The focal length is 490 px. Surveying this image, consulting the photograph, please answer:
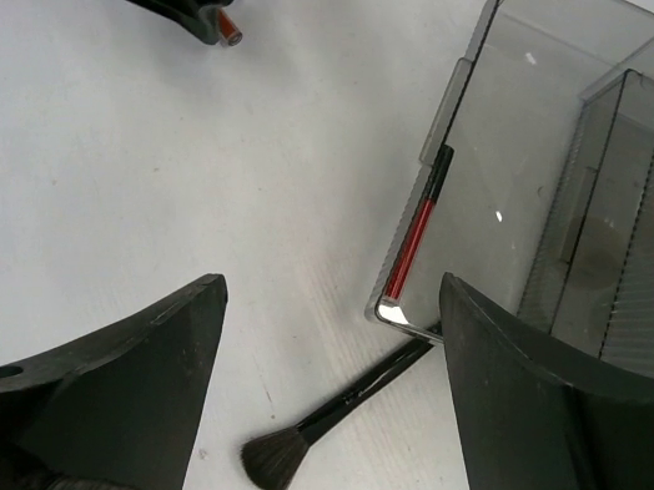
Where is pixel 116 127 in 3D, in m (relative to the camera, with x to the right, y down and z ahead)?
(-0.146, -0.082, 0.345)

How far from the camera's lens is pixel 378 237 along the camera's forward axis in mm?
350

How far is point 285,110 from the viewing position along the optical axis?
36.0cm

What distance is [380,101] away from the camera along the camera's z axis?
0.369m

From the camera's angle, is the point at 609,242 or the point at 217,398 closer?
the point at 609,242

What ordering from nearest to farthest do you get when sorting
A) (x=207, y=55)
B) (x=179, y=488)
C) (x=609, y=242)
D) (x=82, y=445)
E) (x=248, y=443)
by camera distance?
1. (x=82, y=445)
2. (x=179, y=488)
3. (x=609, y=242)
4. (x=248, y=443)
5. (x=207, y=55)

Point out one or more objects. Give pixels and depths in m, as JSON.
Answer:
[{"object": "red pencil", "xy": [417, 233], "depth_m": 0.286}, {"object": "brush", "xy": [333, 413], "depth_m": 0.317}]

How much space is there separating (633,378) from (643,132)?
0.856 ft

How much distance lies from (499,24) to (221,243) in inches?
11.31

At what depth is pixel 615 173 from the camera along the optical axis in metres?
0.290

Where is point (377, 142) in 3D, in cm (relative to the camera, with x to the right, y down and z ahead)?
(3.8, -7.7, 36.3)

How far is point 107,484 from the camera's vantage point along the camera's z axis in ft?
0.271

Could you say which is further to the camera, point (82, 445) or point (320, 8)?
point (320, 8)

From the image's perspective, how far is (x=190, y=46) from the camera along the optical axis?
0.361m

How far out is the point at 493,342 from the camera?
0.095 m

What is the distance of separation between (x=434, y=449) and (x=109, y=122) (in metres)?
0.317

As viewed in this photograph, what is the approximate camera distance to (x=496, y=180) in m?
0.367

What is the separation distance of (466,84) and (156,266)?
0.226 m
